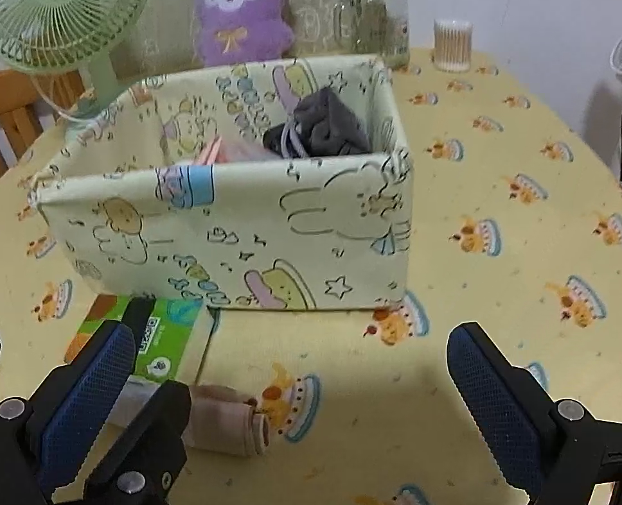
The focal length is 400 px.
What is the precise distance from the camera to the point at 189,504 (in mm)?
147

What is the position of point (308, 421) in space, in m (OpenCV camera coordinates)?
(-0.001, 0.081, 0.176)

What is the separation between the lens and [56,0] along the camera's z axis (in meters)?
0.277

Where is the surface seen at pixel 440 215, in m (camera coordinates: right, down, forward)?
(0.092, -0.025, 0.271)

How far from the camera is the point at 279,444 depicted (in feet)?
0.553

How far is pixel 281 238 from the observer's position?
0.596 ft

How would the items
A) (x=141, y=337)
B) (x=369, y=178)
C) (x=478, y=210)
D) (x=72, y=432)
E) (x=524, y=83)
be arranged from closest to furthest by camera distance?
(x=72, y=432)
(x=369, y=178)
(x=141, y=337)
(x=478, y=210)
(x=524, y=83)

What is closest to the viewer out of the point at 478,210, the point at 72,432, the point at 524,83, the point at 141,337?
the point at 72,432

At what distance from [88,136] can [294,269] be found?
0.159 m

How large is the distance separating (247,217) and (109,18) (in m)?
0.345

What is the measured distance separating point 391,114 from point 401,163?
41mm

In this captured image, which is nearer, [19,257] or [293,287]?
[293,287]

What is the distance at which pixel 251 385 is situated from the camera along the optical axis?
0.192 meters

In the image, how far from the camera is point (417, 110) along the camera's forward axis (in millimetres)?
397

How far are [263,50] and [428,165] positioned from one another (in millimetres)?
305

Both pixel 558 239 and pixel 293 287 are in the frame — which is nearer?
pixel 293 287

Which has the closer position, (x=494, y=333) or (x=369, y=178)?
(x=369, y=178)

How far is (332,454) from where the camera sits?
0.536 feet

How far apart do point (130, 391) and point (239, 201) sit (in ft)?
0.338

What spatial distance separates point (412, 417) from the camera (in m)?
0.171

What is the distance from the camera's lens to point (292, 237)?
18.1 cm

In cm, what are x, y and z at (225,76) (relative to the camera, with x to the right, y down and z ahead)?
(-6.4, -13.1, 27.0)

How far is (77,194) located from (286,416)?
14.7 centimetres
